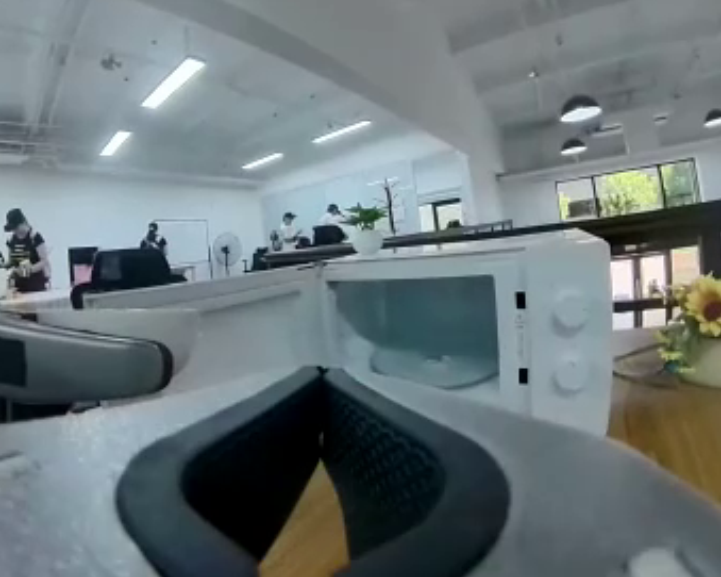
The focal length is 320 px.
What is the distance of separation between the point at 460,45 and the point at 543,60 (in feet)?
4.240

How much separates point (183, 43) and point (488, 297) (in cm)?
373.8

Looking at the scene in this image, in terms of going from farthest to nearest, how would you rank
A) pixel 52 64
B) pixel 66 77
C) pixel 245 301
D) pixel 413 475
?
pixel 66 77
pixel 52 64
pixel 245 301
pixel 413 475

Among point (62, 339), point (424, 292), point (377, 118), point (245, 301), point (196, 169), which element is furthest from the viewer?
point (196, 169)

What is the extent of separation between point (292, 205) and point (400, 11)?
329.7cm

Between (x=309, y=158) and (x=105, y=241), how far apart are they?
3737 mm

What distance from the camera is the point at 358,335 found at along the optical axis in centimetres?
70.2

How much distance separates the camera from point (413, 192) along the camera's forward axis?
4.685 meters

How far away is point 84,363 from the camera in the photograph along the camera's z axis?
0.110 meters

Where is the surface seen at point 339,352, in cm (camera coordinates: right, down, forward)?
(-3.8, 11.9, 60.4)

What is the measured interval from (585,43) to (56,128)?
7820 mm

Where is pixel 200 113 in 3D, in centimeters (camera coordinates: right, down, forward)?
(-227.7, -241.6, 378.2)

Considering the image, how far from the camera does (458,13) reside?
109.67 inches

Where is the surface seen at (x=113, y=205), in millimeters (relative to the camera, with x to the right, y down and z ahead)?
(-4160, -1231, 4411)

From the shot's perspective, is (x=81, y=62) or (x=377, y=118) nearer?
(x=81, y=62)

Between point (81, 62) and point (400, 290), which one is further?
point (81, 62)

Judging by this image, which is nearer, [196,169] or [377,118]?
[377,118]

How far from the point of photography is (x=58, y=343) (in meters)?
0.103

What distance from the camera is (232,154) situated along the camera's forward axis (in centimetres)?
481.1

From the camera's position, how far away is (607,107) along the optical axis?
13.096ft

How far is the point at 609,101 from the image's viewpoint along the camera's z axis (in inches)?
155.47

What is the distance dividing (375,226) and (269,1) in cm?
152.1

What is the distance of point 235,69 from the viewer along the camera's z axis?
3.024m
